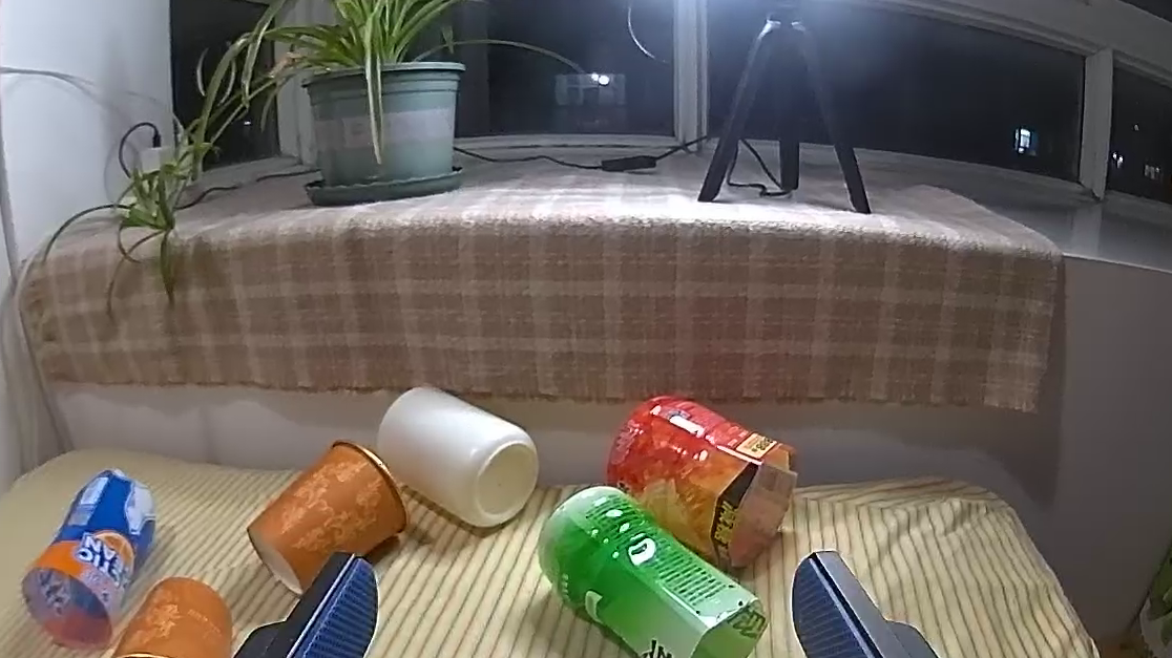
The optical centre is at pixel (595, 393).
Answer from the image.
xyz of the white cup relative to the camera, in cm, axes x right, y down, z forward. -7.4, 4.4, 39.3
